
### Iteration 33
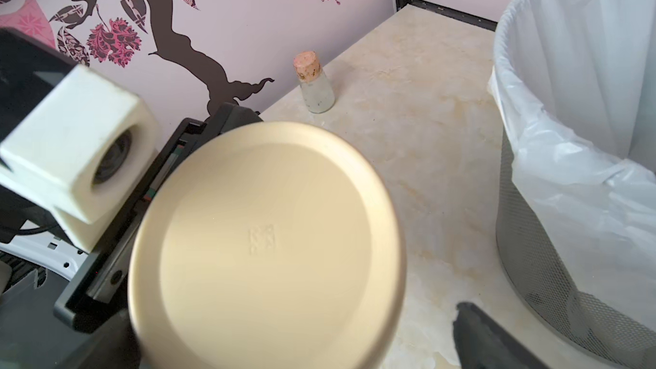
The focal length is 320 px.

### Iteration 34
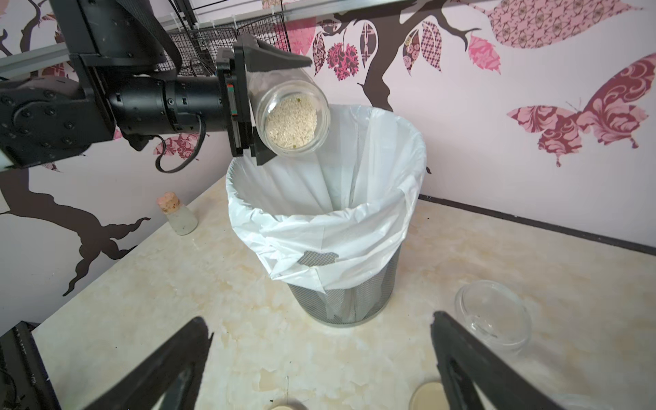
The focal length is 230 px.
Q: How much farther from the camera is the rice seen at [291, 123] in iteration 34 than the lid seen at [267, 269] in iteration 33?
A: 16.0 cm
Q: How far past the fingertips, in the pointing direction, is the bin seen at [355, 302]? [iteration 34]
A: 18.6 cm
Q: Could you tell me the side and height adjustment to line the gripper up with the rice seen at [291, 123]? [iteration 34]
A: left by 3.3 cm and up by 4.3 cm
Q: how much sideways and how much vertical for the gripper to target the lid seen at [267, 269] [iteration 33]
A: left by 0.9 cm and up by 1.7 cm
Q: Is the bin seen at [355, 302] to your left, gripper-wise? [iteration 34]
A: no
